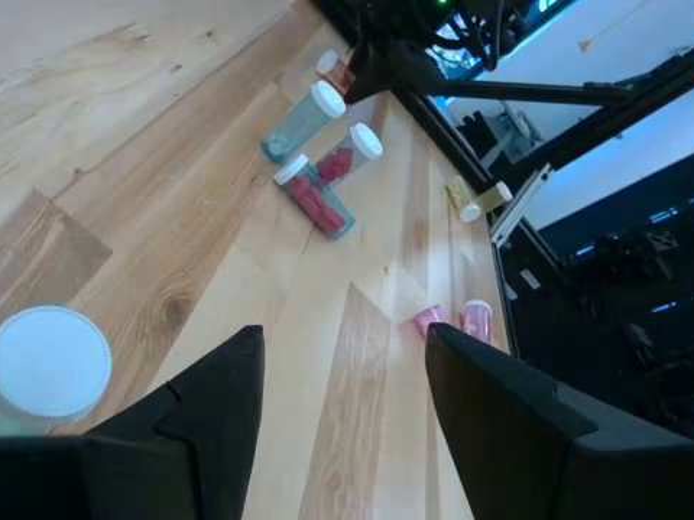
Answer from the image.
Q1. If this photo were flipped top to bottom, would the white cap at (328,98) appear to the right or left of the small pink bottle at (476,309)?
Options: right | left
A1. left

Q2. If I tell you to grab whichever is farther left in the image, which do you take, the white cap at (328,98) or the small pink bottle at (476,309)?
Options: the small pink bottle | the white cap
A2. the white cap

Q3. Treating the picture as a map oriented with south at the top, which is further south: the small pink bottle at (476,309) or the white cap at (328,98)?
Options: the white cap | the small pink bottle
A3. the white cap

